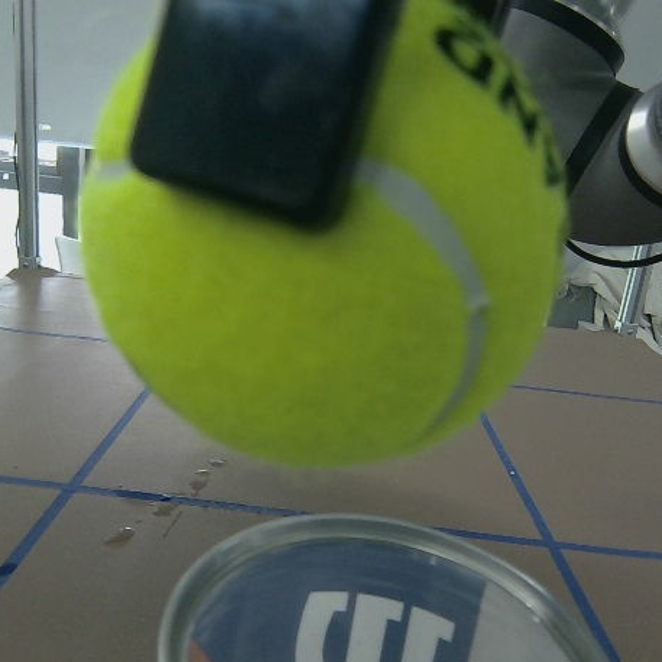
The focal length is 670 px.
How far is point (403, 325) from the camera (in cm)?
7.4
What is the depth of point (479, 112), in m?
0.071
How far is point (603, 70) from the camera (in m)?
0.374
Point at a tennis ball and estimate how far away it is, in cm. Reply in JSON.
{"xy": [346, 343], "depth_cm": 7.5}
